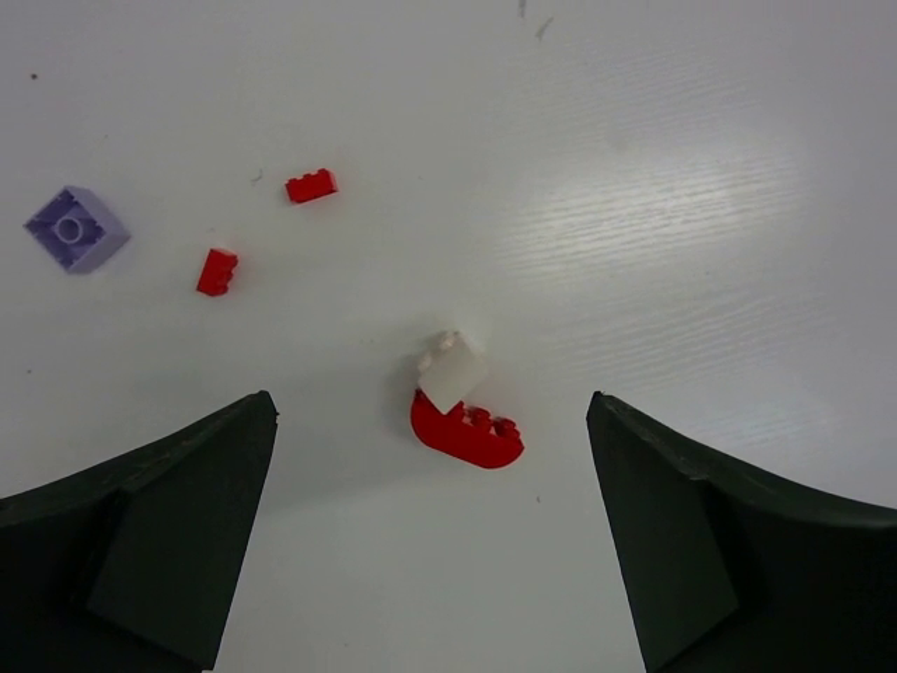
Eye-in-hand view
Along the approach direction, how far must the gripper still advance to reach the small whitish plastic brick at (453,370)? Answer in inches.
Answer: Around 3.1 in.
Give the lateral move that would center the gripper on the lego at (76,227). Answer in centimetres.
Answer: Left 18.2 cm.
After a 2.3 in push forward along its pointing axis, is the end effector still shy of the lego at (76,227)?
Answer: Yep.
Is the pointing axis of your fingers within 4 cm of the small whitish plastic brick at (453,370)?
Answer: Nope.
